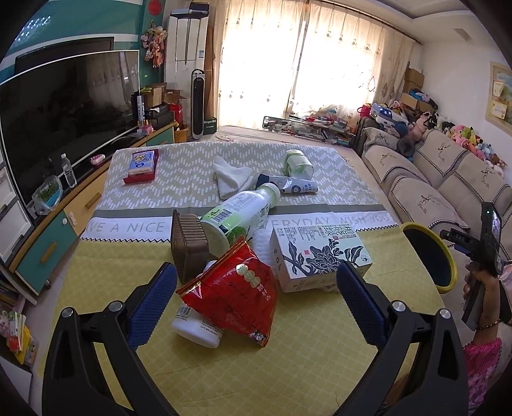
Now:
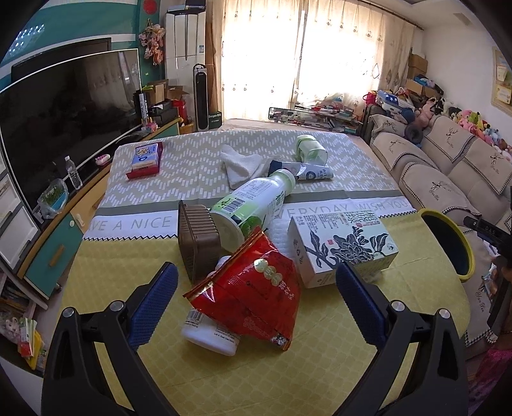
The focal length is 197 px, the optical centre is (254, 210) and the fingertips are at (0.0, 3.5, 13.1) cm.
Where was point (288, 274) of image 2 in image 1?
[265, 278]
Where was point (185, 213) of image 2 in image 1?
[178, 221]
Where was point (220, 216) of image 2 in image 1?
[209, 225]
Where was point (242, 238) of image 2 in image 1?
[227, 245]
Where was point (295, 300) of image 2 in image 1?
[271, 302]
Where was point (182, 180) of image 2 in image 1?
[175, 188]
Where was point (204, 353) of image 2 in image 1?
[191, 345]
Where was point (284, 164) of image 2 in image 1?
[271, 178]
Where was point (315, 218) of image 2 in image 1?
[294, 230]
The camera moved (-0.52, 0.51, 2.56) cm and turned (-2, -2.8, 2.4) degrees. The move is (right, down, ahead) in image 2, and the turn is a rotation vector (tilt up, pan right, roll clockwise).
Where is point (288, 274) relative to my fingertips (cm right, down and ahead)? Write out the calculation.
Match in image 1: (265, 278)
Lens distortion: small
Without the rotation = (265, 278) rotated by (2, 2.8, -2.4) degrees = (277, 270)
Parallax in x = 277 - 288 = -11 px
Pixels from centre = 277 - 254 = 23 px
Depth = (focal length * move right - pixels from centre * move ahead) / parallax = (197 * (-0.52) - 23 * 2.56) / (-11) = (-102.44 - 58.88) / (-11) = -161.32 / (-11) = 14.7 cm
Right of the camera: about 2.6 cm
Down from the camera: about 4.9 cm
Offset = (right, down, depth) - fingertips = (2.6, 4.9, 14.7) - (0.0, 3.5, 13.1) = (2.6, 1.4, 1.6) cm
Between the fingers? maybe
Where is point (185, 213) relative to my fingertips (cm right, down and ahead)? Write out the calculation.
Match in image 1: (178, 221)
Lens distortion: small
Without the rotation = (178, 221) rotated by (2, 2.8, -2.4) degrees = (189, 217)
Parallax in x = 189 - 185 = 4 px, too small to triangulate
Depth: about 17.6 cm
Right of the camera: about -6.5 cm
Down from the camera: about 0.3 cm
Offset = (right, down, depth) - fingertips = (-6.5, 0.3, 17.6) - (0.0, 3.5, 13.1) = (-6.5, -3.2, 4.5) cm
Between the fingers? no
